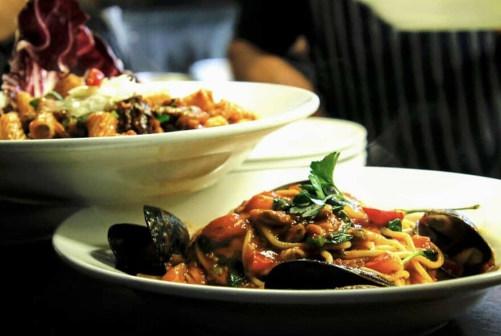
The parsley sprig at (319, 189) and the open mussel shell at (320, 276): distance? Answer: Around 3.2 in.
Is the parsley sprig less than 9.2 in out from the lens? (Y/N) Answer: N
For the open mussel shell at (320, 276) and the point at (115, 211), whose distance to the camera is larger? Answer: The point at (115, 211).
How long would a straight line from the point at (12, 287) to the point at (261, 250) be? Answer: They're about 6.2 in apart.
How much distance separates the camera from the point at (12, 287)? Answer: The point at (12, 287) sits about 22.7 in away.
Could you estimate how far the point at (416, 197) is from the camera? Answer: 23.6 in.
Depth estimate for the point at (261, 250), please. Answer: Roughly 20.5 in from the viewpoint.
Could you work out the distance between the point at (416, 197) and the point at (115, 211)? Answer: That's roughly 7.2 in.
